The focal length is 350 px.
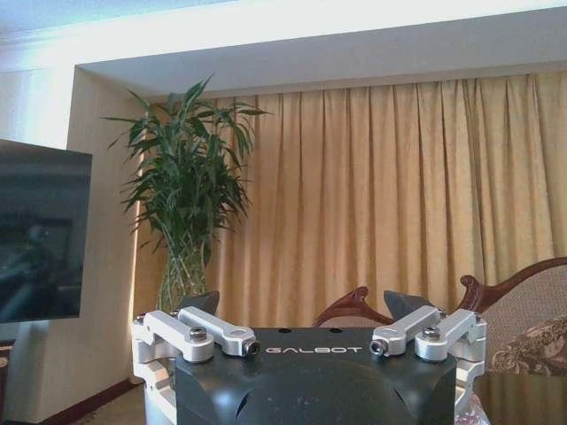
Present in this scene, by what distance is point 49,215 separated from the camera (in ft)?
6.195

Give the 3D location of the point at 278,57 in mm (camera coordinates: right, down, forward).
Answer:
(-42, -980, 2130)

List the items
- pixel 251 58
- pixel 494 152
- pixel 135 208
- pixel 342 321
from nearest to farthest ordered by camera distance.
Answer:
1. pixel 342 321
2. pixel 251 58
3. pixel 494 152
4. pixel 135 208

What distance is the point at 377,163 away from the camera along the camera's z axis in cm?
253.1

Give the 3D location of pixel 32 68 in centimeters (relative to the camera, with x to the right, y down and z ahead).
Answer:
(-168.3, -98.6, 229.8)

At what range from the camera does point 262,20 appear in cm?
196.5

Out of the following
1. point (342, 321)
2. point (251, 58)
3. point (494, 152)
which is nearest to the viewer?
point (342, 321)

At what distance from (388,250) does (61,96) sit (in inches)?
94.06

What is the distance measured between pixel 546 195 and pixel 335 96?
1.593 m

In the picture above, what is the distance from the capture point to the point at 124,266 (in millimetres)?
2682

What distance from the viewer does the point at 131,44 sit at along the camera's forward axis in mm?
2145

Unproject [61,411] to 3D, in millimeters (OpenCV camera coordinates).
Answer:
(-1358, 1182, 2096)

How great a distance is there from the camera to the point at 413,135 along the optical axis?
2.502 meters

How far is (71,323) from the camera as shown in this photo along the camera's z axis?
217.4 centimetres

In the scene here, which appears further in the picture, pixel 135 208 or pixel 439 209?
pixel 135 208

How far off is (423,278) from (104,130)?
2464mm

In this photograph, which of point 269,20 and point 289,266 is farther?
point 289,266

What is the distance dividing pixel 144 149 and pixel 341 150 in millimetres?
1367

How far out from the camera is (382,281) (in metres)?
2.420

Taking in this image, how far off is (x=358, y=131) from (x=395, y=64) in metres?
0.530

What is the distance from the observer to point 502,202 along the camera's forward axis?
2345 millimetres

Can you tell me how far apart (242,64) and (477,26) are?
1.345 m
